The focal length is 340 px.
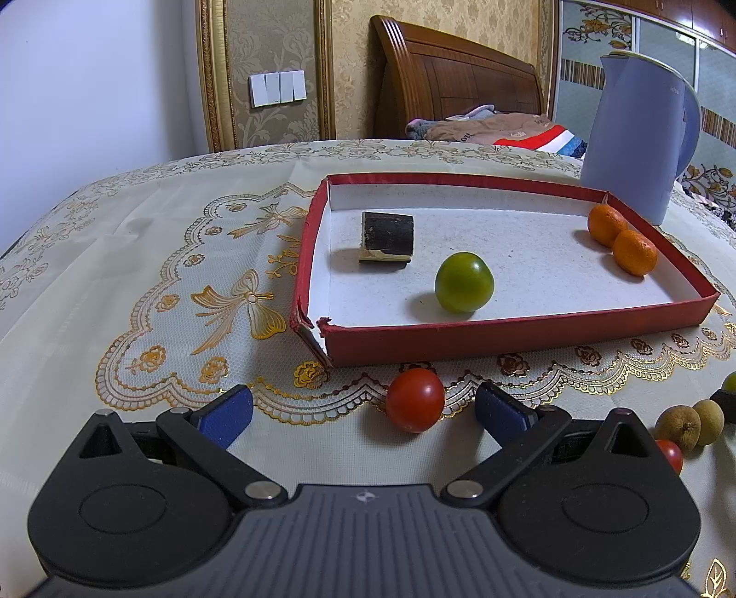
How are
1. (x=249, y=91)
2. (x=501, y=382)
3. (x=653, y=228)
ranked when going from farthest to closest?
(x=249, y=91) > (x=653, y=228) > (x=501, y=382)

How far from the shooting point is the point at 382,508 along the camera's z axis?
5.5cm

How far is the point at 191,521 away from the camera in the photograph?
4.7 cm

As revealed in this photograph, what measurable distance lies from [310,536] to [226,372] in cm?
13.4

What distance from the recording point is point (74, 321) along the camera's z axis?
0.640 feet

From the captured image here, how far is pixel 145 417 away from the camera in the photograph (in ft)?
0.47

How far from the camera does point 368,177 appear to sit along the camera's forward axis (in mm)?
294

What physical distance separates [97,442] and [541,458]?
0.389ft

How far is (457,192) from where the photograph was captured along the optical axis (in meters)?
0.31

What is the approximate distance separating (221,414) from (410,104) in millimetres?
1204

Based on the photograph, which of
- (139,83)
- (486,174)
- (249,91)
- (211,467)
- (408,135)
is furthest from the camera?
(408,135)

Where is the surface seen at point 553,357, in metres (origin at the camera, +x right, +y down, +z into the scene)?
(0.108, 0.029, 0.175)

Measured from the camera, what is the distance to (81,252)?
27.8 centimetres

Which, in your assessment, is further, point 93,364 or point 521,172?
point 521,172

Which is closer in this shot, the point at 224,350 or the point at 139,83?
the point at 224,350

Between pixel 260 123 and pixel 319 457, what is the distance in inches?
35.36

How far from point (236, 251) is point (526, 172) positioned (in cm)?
41.9

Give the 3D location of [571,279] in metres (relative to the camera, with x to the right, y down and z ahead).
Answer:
(0.158, -0.020, 0.230)

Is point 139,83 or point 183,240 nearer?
point 183,240

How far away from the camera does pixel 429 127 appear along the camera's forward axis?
1.04 metres

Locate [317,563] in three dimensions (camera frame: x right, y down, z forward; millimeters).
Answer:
(-7, 40, 42)

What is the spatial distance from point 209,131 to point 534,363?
838mm

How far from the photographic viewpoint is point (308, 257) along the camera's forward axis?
0.664ft
